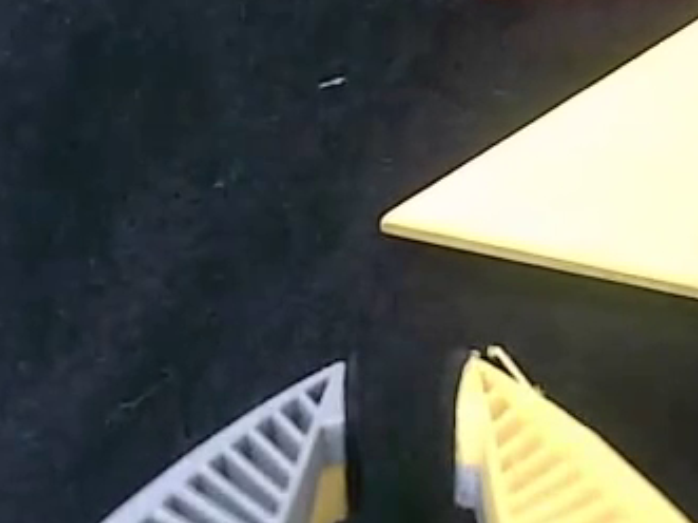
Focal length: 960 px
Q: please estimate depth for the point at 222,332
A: 14.5 centimetres.
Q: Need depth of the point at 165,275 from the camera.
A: 14.6 centimetres.
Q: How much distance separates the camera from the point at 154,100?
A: 15.3 centimetres.
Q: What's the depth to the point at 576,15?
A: 15.6 centimetres.
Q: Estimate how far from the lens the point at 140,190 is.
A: 14.9 centimetres.
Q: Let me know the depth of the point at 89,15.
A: 15.5 centimetres.
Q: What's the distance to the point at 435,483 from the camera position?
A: 14.0 centimetres.
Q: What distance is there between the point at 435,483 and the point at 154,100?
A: 7.3 centimetres.
